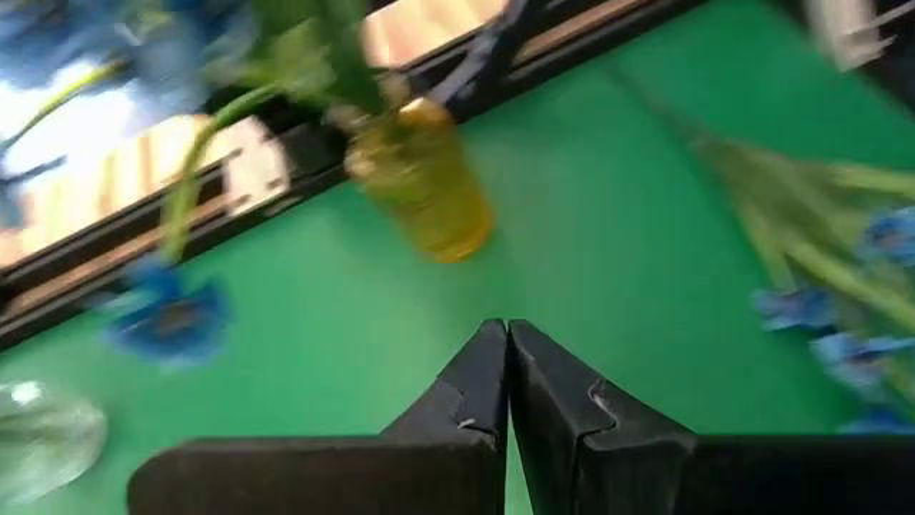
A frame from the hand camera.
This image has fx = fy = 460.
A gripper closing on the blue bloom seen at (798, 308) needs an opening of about 2 cm.
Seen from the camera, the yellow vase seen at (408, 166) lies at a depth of 24 cm.
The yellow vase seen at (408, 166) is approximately 6 cm in width.
